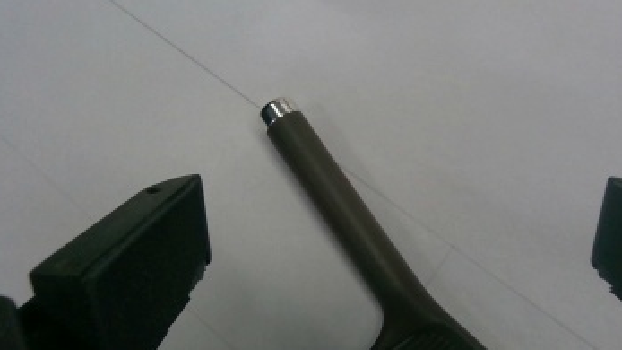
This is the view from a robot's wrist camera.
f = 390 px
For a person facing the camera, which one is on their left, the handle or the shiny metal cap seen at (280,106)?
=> The handle
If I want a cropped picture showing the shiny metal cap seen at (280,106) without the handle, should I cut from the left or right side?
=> Right
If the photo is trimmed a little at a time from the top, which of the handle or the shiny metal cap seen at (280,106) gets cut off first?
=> The shiny metal cap
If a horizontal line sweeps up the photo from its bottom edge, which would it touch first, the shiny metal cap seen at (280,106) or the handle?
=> The handle
